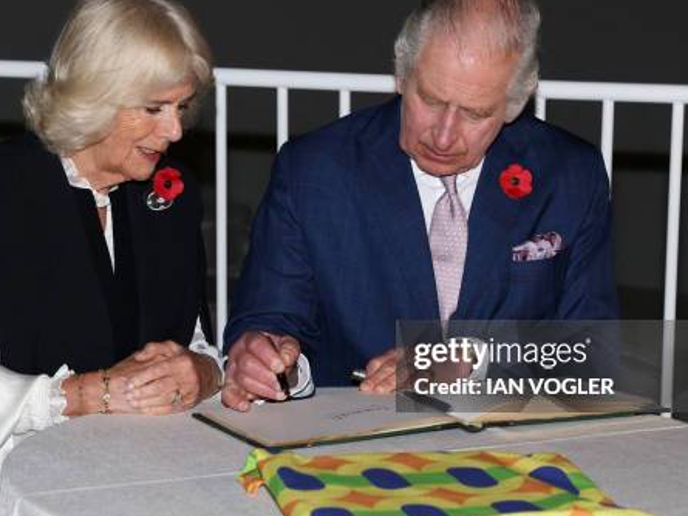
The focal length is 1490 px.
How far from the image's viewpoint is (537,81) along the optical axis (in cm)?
272

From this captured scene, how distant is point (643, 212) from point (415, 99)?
14.3 feet

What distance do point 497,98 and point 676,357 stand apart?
1.11 meters

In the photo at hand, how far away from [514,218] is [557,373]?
0.32 m

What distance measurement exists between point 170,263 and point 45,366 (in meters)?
0.34

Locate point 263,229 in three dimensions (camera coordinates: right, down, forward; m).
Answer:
(-0.15, -0.05, 2.79)

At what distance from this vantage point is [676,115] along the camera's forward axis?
3138 millimetres

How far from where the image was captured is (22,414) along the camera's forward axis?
8.18ft

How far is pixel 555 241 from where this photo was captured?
2.77 m

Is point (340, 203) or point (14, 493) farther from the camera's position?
point (340, 203)

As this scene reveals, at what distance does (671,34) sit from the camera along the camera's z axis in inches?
266

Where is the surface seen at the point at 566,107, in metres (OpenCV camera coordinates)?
(1.01, -0.68, 6.74)

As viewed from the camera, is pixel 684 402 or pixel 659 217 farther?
pixel 659 217

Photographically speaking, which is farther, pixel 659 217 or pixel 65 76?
pixel 659 217

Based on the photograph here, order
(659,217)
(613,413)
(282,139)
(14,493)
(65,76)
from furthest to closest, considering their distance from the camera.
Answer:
(659,217) → (282,139) → (65,76) → (613,413) → (14,493)

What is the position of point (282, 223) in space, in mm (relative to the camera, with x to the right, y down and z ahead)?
(-116, -65, 2779)

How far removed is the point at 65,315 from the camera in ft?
8.78

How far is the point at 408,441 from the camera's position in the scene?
82.9 inches

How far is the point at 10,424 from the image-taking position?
2.50 m

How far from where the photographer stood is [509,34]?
2.56 m

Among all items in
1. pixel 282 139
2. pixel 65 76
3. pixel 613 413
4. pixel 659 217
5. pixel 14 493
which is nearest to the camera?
pixel 14 493

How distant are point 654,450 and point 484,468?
311mm

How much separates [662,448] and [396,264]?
0.77m
